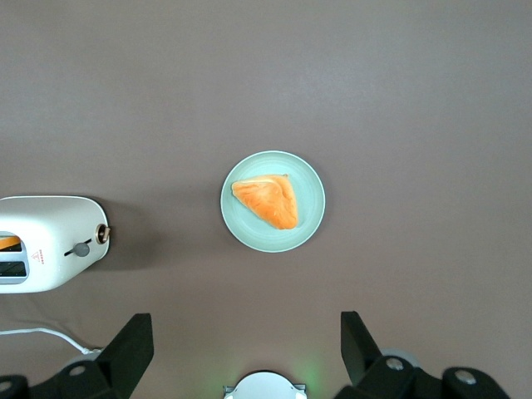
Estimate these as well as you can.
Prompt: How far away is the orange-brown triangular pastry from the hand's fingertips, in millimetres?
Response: Around 433mm, I'd say.

